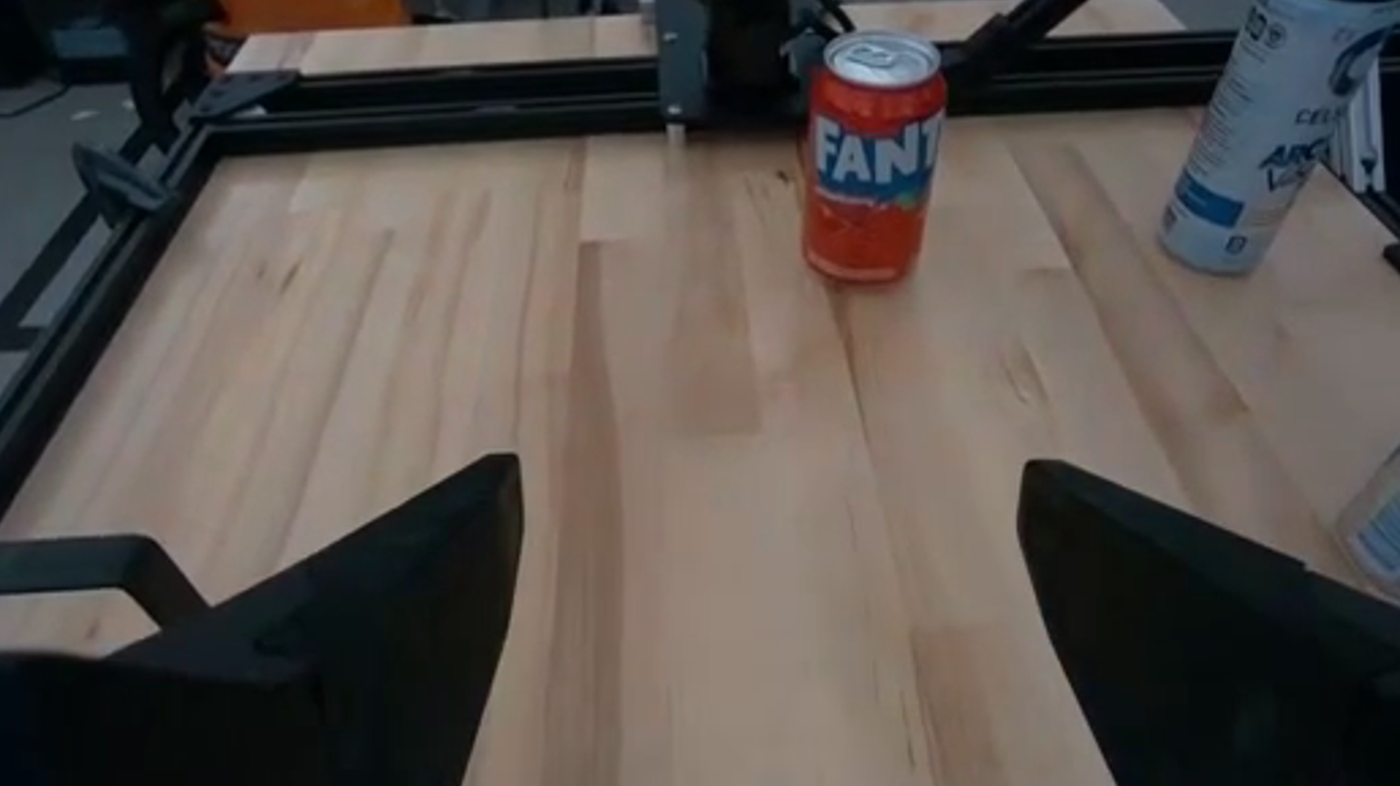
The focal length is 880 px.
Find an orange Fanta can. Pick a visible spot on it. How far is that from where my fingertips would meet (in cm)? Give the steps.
Where the fingertips would meet: pixel (797, 507), depth: about 11.0 cm
Orange Fanta can: pixel (873, 159), depth: about 41.9 cm
Ahead = object depth - fingertip depth = 41.9 - 11.0 = 30.9 cm
Right of the fingertips: about 6.5 cm
Down from the fingertips: about -11.2 cm
Distance = sqrt(ahead^2 + right^2 + down^2) = sqrt(30.9^2 + 6.5^2 + (-11.2)^2) = 33.5 cm
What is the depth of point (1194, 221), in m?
0.474
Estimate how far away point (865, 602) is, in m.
0.350
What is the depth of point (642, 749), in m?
0.311
